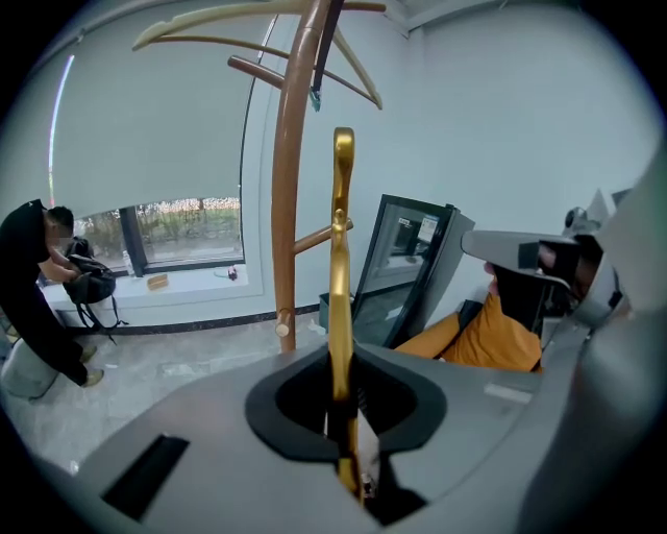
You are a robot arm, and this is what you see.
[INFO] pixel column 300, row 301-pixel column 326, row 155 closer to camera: pixel column 326, row 155
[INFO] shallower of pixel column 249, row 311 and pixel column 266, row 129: pixel column 266, row 129
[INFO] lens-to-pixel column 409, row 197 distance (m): 1.027
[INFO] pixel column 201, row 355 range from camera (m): 0.783
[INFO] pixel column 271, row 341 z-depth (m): 1.040
